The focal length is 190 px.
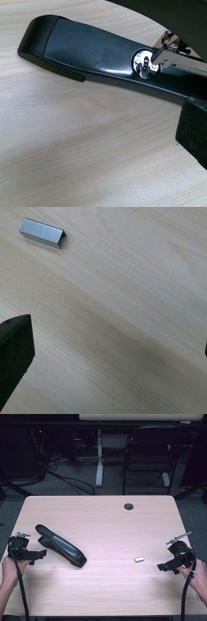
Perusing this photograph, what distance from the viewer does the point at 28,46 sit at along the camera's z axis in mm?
149

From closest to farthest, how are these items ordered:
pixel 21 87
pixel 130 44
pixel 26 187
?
1. pixel 26 187
2. pixel 21 87
3. pixel 130 44

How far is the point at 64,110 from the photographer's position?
14.7cm

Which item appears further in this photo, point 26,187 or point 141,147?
point 141,147

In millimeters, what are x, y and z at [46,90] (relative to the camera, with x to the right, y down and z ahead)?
(-48, -10, 150)

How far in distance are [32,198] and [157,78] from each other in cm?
13.2

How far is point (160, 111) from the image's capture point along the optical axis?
0.558 ft

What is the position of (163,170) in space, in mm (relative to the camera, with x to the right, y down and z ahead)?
(45, 52, 153)

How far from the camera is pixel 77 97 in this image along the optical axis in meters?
0.154

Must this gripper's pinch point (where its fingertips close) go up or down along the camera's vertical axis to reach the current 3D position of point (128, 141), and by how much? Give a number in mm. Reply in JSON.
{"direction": "down", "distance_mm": 24}

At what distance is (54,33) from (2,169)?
0.379 feet

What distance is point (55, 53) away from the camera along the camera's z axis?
0.149 meters

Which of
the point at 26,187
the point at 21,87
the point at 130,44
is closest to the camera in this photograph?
the point at 26,187

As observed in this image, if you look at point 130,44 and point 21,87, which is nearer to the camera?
point 21,87

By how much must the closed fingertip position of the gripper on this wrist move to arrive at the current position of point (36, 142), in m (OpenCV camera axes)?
(-0.041, 0.023, 0.020)

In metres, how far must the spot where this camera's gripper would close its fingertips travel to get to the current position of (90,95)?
0.047

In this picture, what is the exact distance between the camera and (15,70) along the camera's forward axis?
149 mm

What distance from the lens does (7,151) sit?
4.97 inches

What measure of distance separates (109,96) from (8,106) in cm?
8.3

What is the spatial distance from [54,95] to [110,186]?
8.1cm

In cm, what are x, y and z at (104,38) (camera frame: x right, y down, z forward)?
(0.1, -5.6, 16.3)

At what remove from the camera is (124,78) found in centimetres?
15.7

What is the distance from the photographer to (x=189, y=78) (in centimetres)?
17.1

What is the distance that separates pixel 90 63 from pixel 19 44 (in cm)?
6.8

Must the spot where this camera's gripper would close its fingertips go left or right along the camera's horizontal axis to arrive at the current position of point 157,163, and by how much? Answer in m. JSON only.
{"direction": "right", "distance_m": 0.050}
